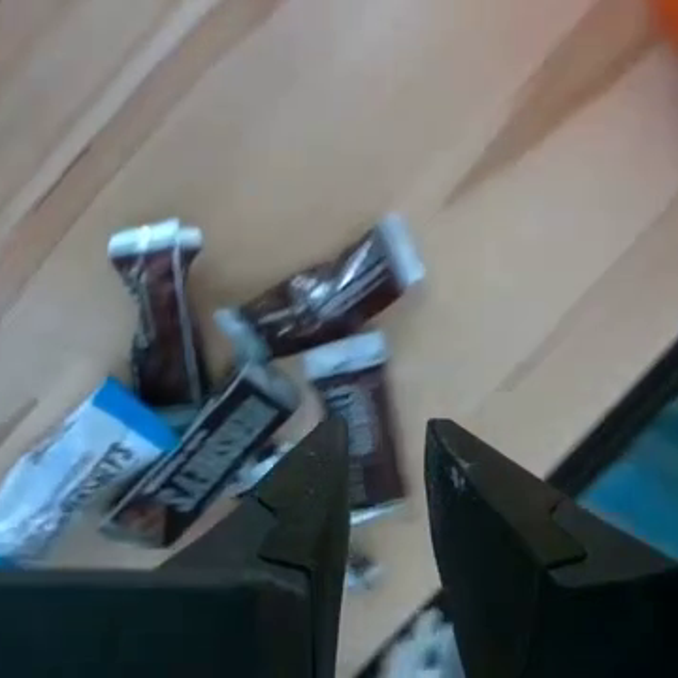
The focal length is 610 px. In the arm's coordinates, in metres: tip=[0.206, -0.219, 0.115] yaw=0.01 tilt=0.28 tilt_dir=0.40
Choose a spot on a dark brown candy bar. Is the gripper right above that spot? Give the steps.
Dark brown candy bar: at (247, 411)
Going straight down, the gripper lands at: (282, 320)
Gap right in the picture: about -0.014 m
Gap up in the picture: about -0.032 m
Picture right, in the arm's axes = (cos(yaw), sin(yaw)) = (cos(0.01), sin(0.01)) = (1.000, 0.010)
Picture up, in the arm's axes = (-sin(yaw), cos(yaw)) = (-0.010, 1.000)
Move = gap right * picture right + gap up * picture up = -0.014 * (1.000, 0.010) + (-0.032) * (-0.010, 1.000) = (-0.014, -0.032) m
Target = tip + move = (0.206, -0.219) + (-0.014, -0.032) = (0.192, -0.251) m
Length of the move = sqrt((-0.014)^2 + (-0.032)^2) = 0.035 m
Lined up (within 0.02 m)? 0.035 >= 0.02, so no
